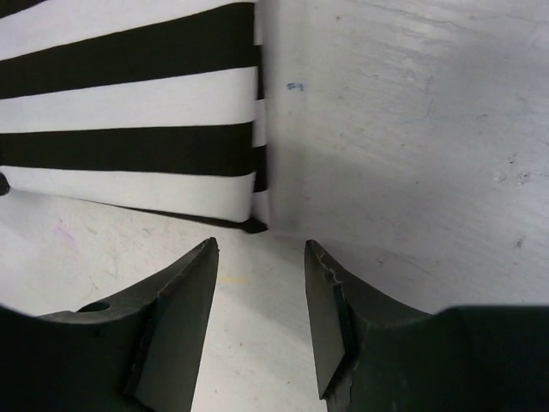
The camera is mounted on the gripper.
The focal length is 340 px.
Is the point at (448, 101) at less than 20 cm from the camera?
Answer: Yep.
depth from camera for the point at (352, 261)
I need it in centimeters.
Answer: 14.4 cm.
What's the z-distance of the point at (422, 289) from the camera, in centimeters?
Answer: 13.3 cm.
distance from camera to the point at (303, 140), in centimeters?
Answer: 13.6 cm.
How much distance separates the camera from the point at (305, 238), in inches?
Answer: 6.0 in.
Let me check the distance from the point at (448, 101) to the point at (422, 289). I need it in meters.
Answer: 0.071 m.
